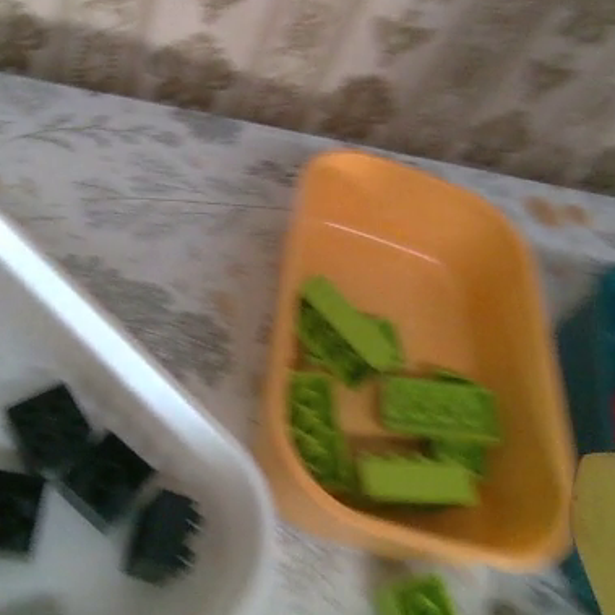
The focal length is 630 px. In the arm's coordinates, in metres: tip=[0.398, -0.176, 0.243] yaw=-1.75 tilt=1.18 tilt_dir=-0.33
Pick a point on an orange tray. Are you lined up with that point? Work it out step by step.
Orange tray: at (500, 262)
Going straight down, the gripper lands: below the picture
Offset right in the picture: about 0.237 m
Offset up in the picture: about 0.241 m
Picture right, in the arm's axes = (cos(yaw), sin(yaw)) = (cos(-1.75), sin(-1.75)) = (-0.178, -0.984)
Picture up, in the arm's axes = (-sin(yaw), cos(yaw)) = (0.984, -0.178)
Move = offset right * picture right + offset up * picture up = 0.237 * (-0.178, -0.984) + 0.241 * (0.984, -0.178) = (0.195, -0.276) m
Target = tip + move = (0.398, -0.176) + (0.195, -0.276) = (0.593, -0.452) m
Length of the move = sqrt(0.195^2 + (-0.276)^2) = 0.338 m
Lined up (within 0.02 m)? 0.338 >= 0.02, so no
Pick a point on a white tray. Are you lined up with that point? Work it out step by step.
White tray: at (127, 391)
Going straight down, the gripper lands: below the picture
Offset right in the picture: about 0.001 m
Offset up in the picture: about 0.111 m
Picture right, in the arm's axes = (cos(yaw), sin(yaw)) = (cos(-1.75), sin(-1.75)) = (-0.178, -0.984)
Picture up, in the arm's axes = (-sin(yaw), cos(yaw)) = (0.984, -0.178)
Move = offset right * picture right + offset up * picture up = 0.001 * (-0.178, -0.984) + 0.111 * (0.984, -0.178) = (0.109, -0.021) m
Target = tip + move = (0.398, -0.176) + (0.109, -0.021) = (0.507, -0.197) m
Length of the move = sqrt(0.109^2 + (-0.021)^2) = 0.111 m
Lined up (within 0.02 m)? 0.111 >= 0.02, so no
